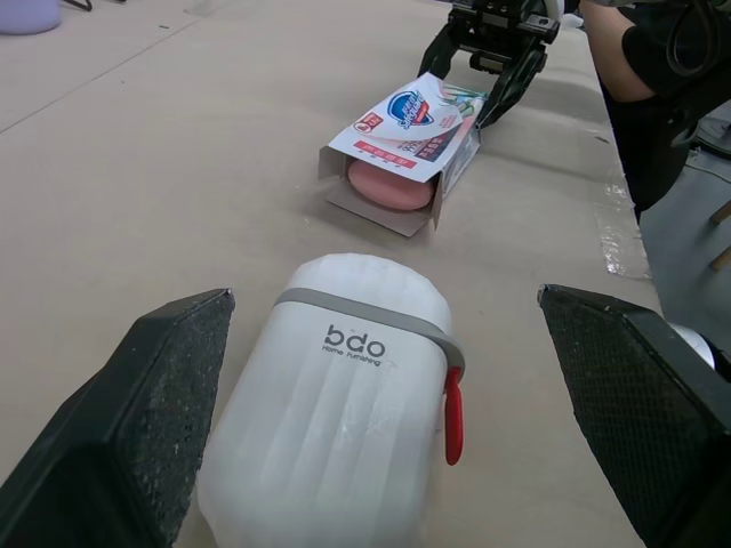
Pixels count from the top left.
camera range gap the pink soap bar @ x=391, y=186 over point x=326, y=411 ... 11.2 cm
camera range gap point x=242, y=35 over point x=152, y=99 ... 9.7 cm
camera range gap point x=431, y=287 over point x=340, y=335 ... 2.6 cm
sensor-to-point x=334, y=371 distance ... 13.2 cm
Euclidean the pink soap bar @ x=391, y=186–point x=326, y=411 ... 14.2 cm
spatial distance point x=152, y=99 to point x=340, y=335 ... 25.5 cm
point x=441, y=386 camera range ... 14.3 cm
